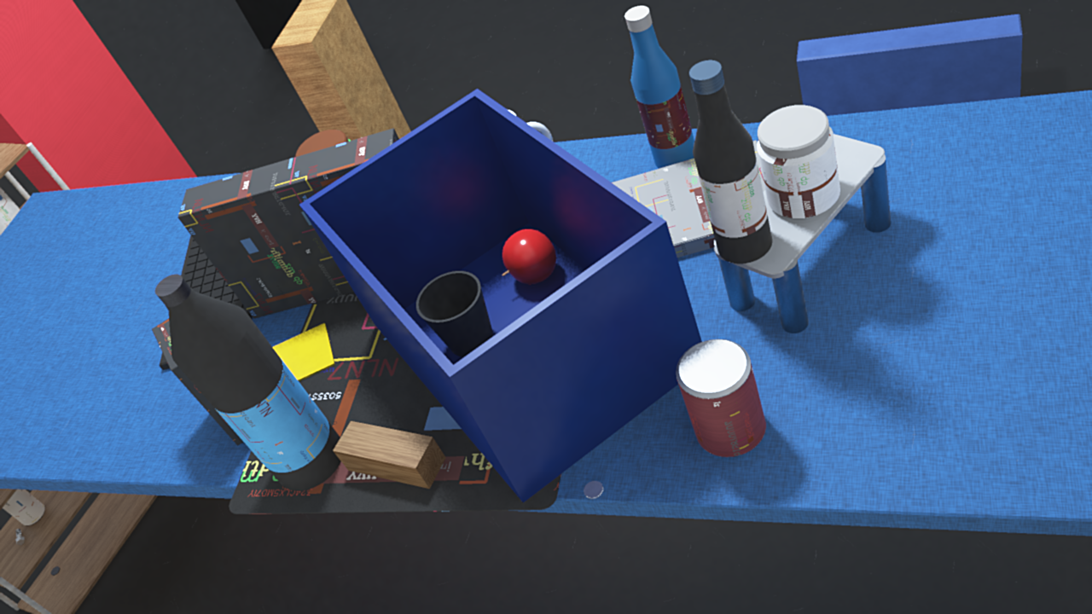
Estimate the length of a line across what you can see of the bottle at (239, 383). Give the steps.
Real size ≈ 8.5 cm
Opposite edges: (214, 406), (275, 352)
Size in pixels = sqrt((275 - 214)^2 + (406 - 352)^2) = 81 px
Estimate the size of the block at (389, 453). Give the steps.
Real size ≈ 12.5 cm
Opposite edges: (338, 442), (441, 465)
Size in pixels = sqrt((441 - 338)^2 + (465 - 442)^2) = 106 px
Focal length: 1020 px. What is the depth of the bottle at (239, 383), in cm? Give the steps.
Depth = focal length * real size / size in pixels = 1020 * 8.5 / 81 = 107.0 cm
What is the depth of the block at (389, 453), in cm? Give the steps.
Depth = focal length * real size / size in pixels = 1020 * 12.5 / 106 = 120.3 cm
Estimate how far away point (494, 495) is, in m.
1.116
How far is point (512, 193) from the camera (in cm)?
136.2
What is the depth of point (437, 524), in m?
2.020
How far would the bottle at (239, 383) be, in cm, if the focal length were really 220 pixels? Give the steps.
Depth = focal length * real size / size in pixels = 220 * 8.5 / 81 = 23.1 cm
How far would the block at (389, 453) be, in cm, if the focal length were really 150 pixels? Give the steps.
Depth = focal length * real size / size in pixels = 150 * 12.5 / 106 = 17.7 cm
